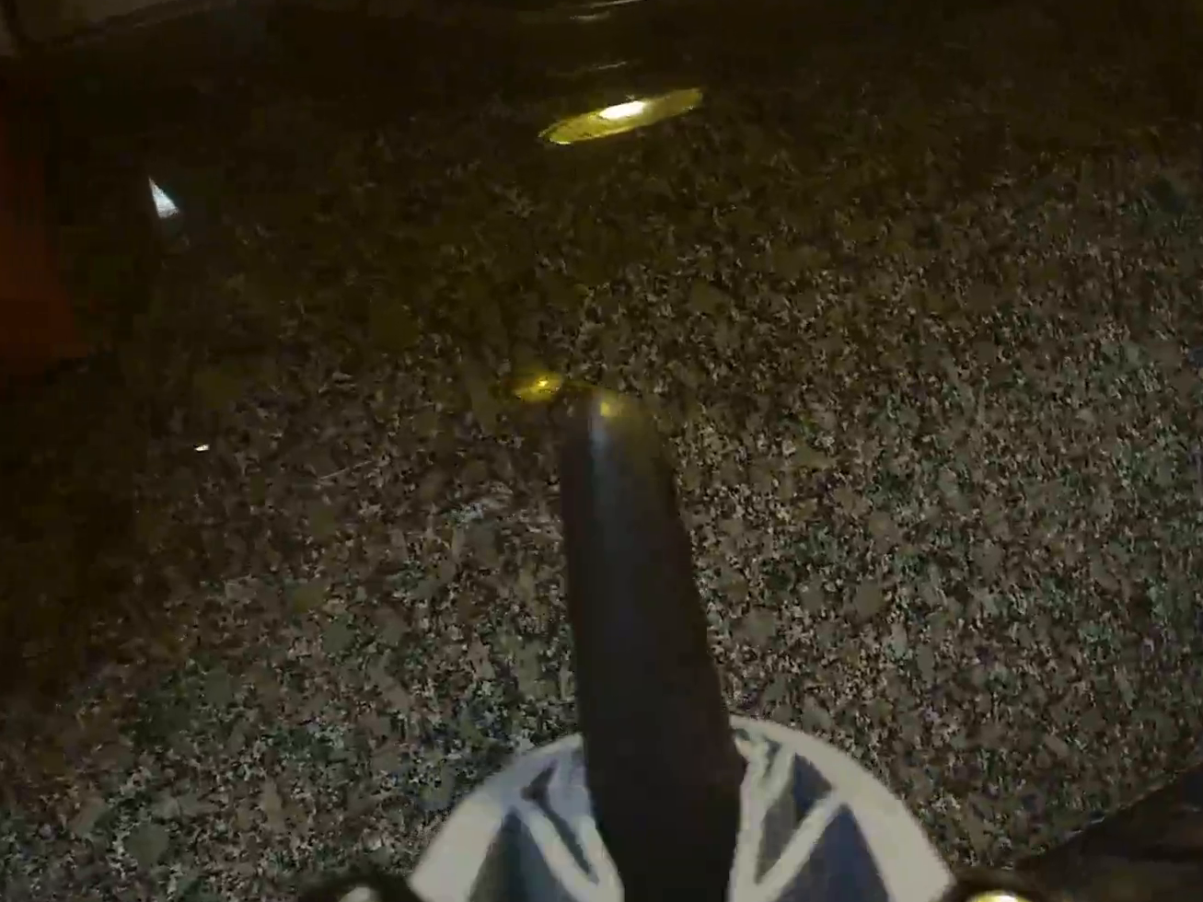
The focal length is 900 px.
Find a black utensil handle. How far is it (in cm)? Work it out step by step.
Location: (638, 597)
Endpoints: (584, 757), (730, 724)
Size in pixels = sqrt((730 - 584)**2 + (757 - 724)**2) = 150 px
Real size ~ 1.7 cm
Depth = focal length * real size / size in pixels = 900 * 1.7 / 150 = 10.2 cm
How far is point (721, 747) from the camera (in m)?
0.103
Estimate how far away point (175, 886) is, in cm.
44.1
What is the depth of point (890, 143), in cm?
56.3
